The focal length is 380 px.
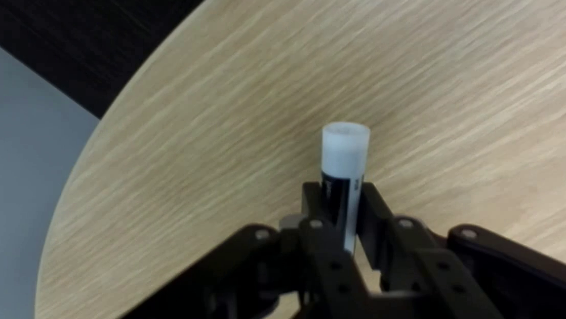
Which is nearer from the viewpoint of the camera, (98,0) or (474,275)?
(474,275)

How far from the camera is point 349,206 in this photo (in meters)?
0.159

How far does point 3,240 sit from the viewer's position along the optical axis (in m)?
0.511

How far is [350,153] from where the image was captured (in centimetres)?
15.2

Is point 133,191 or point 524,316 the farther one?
point 133,191

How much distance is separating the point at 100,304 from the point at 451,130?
0.779 feet

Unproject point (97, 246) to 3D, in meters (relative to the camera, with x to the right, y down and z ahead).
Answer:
(-0.111, 0.052, 0.221)

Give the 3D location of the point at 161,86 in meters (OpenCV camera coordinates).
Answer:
(-0.057, -0.035, 0.177)

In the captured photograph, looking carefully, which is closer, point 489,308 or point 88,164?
point 489,308

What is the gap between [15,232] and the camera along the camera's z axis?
1.741 feet

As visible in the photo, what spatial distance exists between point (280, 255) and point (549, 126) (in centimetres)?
15.6

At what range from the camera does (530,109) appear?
0.186m

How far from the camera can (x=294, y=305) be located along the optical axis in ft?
0.789

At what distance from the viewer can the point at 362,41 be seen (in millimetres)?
171

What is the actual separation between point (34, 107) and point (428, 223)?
797 mm

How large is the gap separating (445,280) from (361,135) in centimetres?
7.2

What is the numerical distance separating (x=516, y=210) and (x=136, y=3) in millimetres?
872

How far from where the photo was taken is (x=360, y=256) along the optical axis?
0.220 m

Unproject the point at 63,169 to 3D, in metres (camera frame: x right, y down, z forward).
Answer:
(-0.406, 0.019, 0.683)

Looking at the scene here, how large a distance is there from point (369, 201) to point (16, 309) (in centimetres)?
51.6

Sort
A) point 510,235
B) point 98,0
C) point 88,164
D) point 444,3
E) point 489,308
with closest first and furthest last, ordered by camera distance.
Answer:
1. point 489,308
2. point 444,3
3. point 88,164
4. point 510,235
5. point 98,0

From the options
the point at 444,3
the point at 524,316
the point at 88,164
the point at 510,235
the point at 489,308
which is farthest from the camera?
the point at 510,235

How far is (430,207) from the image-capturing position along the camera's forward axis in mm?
209
